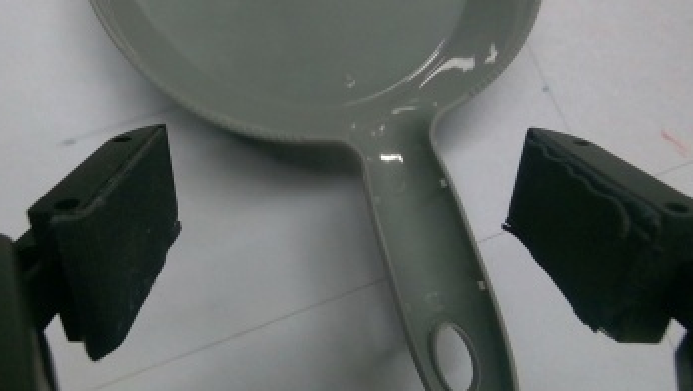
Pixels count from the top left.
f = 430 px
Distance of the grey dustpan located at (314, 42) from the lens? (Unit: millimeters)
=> 177 mm.
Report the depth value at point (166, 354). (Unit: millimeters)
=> 147 mm.
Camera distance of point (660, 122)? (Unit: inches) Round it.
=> 7 in.
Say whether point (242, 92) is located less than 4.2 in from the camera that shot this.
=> No.
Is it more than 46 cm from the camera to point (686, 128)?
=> No.
